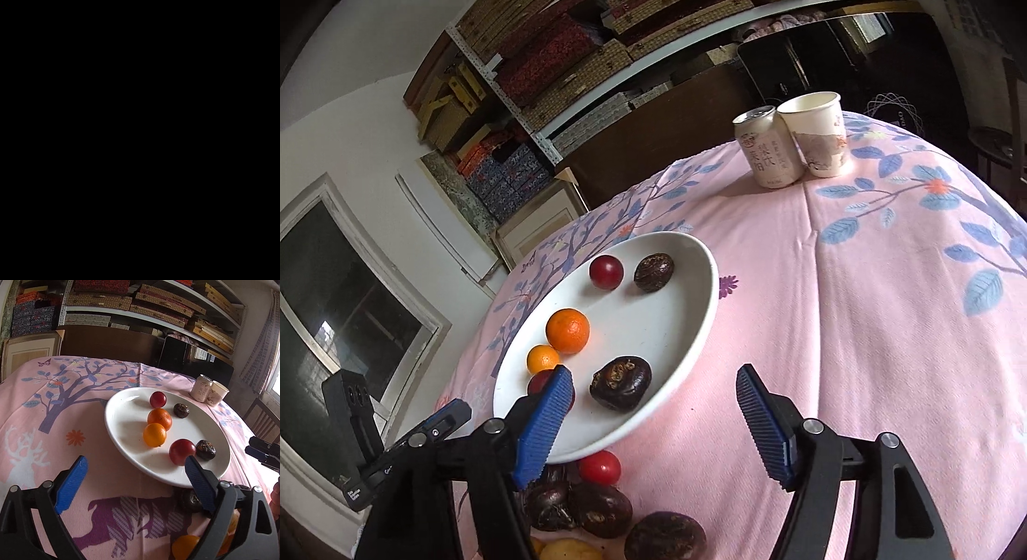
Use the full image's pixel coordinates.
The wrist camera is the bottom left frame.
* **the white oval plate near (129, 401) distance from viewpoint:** 11.1 in
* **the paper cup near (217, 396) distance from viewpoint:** 16.4 in
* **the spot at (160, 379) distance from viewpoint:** 19.3 in
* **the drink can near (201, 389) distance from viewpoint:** 16.4 in
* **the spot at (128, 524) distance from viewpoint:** 4.6 in
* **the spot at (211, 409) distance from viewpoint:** 16.5 in
